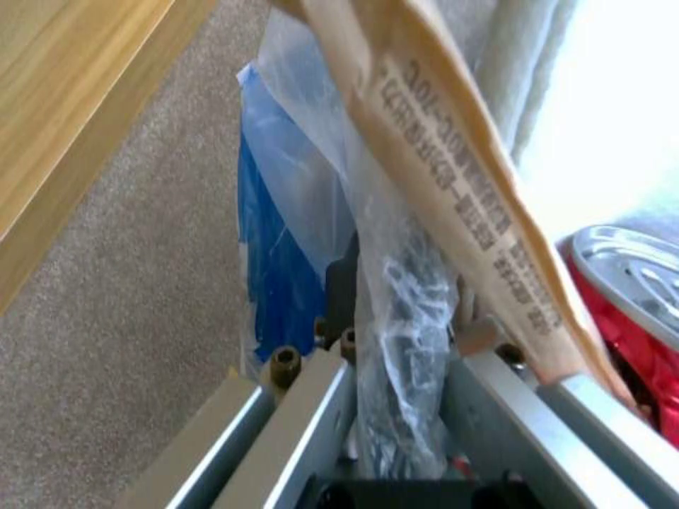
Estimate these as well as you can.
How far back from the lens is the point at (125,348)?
38.1 cm.

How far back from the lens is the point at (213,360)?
42.2 cm.

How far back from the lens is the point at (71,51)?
31.3 cm.

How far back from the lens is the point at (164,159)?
41.9 cm.

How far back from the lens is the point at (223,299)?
43.6 cm.

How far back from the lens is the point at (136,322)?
38.9 cm.

